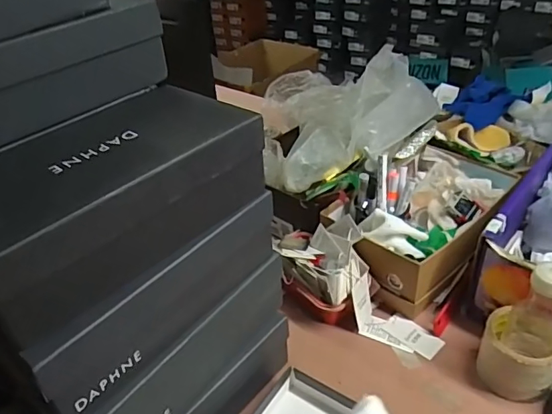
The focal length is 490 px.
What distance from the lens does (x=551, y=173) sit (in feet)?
2.670

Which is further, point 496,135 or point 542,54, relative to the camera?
point 542,54

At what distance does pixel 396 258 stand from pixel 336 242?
90 millimetres

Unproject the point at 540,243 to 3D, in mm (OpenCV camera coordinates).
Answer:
(396, 55, 759)

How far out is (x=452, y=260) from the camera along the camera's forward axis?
72.3cm

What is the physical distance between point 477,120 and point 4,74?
845 mm

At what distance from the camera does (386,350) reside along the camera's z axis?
0.703 m

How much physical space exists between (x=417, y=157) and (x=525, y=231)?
23.9 centimetres

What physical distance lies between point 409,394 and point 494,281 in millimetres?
188

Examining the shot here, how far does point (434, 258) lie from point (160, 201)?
432 mm

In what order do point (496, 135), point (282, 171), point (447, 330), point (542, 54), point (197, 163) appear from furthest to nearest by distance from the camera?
point (542, 54), point (496, 135), point (282, 171), point (447, 330), point (197, 163)

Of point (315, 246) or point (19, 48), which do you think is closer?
point (19, 48)

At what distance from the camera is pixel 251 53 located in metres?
2.537

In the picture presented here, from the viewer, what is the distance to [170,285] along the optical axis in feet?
1.526

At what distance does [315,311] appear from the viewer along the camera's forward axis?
743 millimetres

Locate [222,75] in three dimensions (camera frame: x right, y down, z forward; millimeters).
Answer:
(-229, -563, 2064)

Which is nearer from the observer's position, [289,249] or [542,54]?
[289,249]

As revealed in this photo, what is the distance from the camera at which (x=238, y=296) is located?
1.848 ft

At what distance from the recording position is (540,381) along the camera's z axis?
1.979 ft

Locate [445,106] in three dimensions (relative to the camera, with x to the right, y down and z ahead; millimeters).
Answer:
(369, -221, 1094)

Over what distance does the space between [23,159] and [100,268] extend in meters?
0.126

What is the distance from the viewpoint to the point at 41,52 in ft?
1.560

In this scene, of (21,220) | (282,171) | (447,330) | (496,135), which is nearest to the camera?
(21,220)
